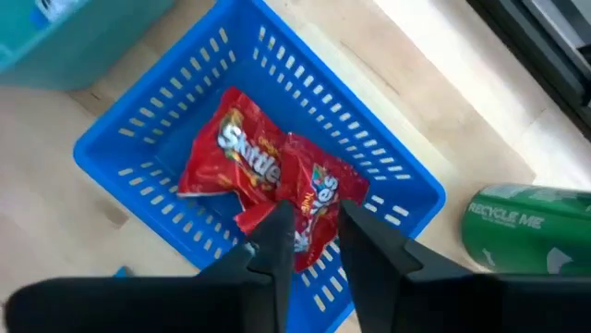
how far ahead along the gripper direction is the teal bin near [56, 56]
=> Around 0.037 metres.
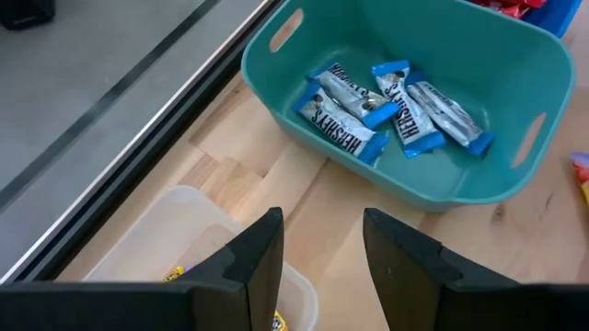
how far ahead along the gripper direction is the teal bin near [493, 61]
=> Around 0.152 metres.
